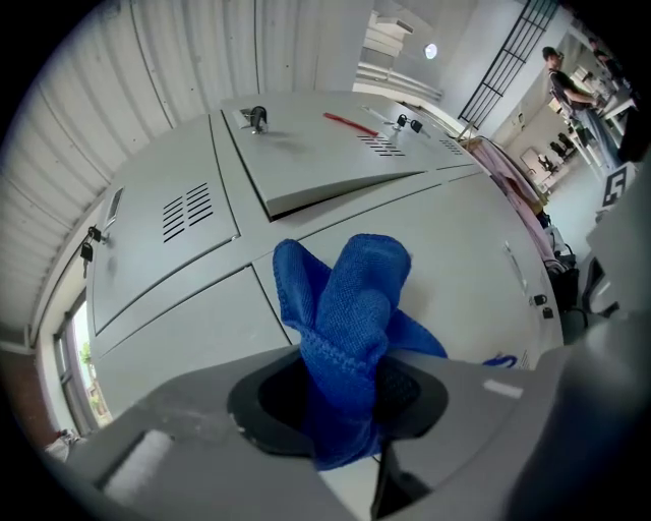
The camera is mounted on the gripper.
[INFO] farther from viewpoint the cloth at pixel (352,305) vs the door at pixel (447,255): the door
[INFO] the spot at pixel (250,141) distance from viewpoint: 14.9 centimeters
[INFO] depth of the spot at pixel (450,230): 16.4 centimeters
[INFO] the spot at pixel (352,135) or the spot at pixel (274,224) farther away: the spot at pixel (352,135)
